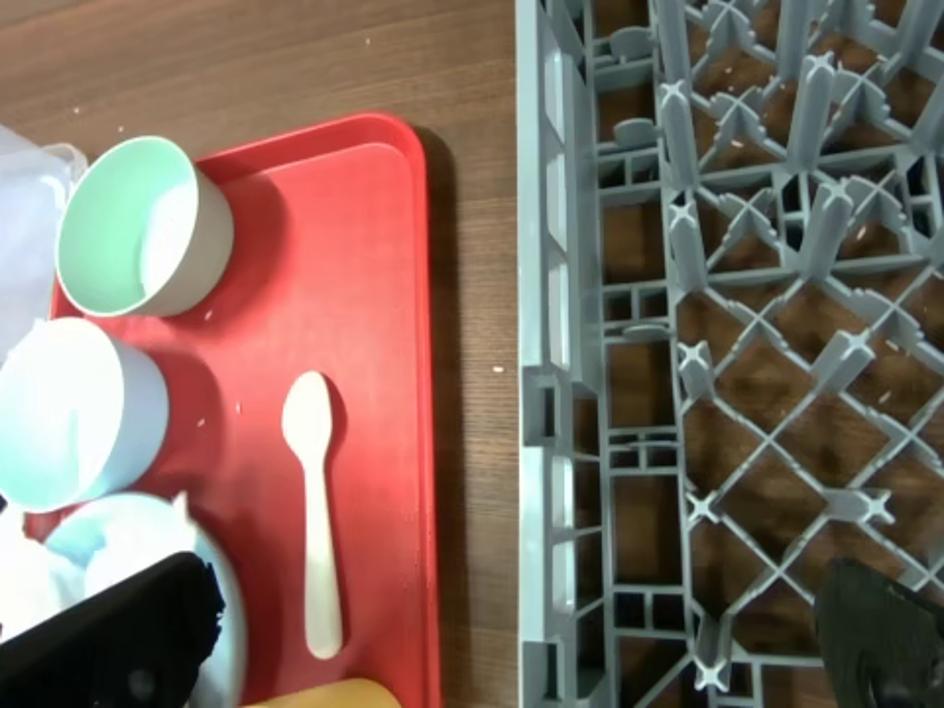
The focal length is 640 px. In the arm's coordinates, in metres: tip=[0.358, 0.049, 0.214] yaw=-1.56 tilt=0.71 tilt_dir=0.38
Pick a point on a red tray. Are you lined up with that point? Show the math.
Red tray: pixel (315, 305)
Where the gripper would land if lowered straight down: (655, 527)
Gap right in the picture: about -0.200 m
Gap up in the picture: about 0.127 m
Picture right, in the arm's axes = (cos(yaw), sin(yaw)) = (cos(-1.56), sin(-1.56)) = (0.011, -1.000)
Picture up, in the arm's axes = (-sin(yaw), cos(yaw)) = (1.000, 0.011)
Move = gap right * picture right + gap up * picture up = -0.200 * (0.011, -1.000) + 0.127 * (1.000, 0.011) = (0.125, 0.201) m
Target = tip + move = (0.358, 0.049) + (0.125, 0.201) = (0.483, 0.250) m
Length of the move = sqrt(0.125^2 + 0.201^2) = 0.237 m
Lined up (within 0.02 m)? 0.237 >= 0.02, so no
